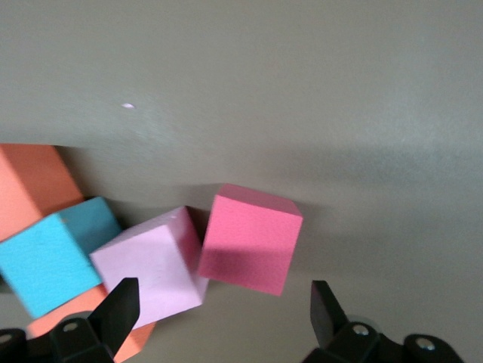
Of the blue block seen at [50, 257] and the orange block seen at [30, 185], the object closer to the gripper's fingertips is the blue block.
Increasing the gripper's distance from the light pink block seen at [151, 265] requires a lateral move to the right.
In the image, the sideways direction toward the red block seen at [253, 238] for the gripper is right.
